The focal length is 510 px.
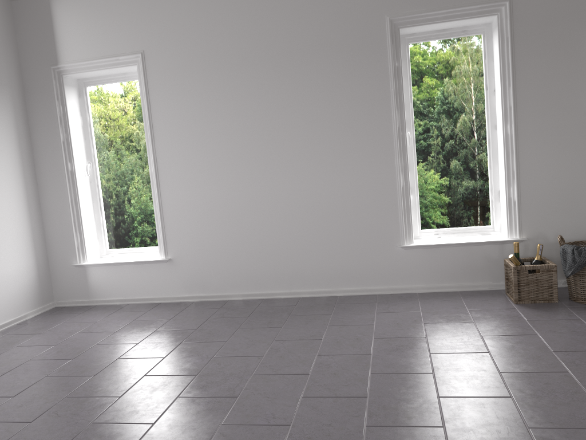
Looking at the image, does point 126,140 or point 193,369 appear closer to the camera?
point 193,369

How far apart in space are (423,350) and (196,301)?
2.14 m

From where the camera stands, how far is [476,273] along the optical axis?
3831mm

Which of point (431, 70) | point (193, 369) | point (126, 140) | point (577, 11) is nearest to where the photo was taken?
point (193, 369)

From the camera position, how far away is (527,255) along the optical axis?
3.75 m

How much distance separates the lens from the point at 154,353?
122 inches

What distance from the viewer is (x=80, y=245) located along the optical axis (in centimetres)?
446

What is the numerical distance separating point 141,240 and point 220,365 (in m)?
2.15

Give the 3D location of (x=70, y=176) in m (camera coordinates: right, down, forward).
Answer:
(-1.92, -0.37, 4.38)

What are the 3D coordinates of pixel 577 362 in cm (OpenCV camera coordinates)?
(136, 68, 243)

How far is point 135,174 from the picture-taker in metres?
4.55

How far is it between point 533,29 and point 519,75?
322 mm

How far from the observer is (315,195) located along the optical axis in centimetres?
399

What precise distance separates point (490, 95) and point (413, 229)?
118 cm

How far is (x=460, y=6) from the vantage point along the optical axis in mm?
3620

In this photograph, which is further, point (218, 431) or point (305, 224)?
point (305, 224)

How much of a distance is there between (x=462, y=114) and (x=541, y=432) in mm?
2676

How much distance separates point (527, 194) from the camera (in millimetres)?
3697

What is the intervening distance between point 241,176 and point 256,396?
2.08 m

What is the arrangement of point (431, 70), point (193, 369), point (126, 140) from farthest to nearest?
point (126, 140) → point (431, 70) → point (193, 369)

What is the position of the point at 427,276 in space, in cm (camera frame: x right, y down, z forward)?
(104, 43, 390)

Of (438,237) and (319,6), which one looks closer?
(319,6)

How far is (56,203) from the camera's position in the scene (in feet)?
14.5
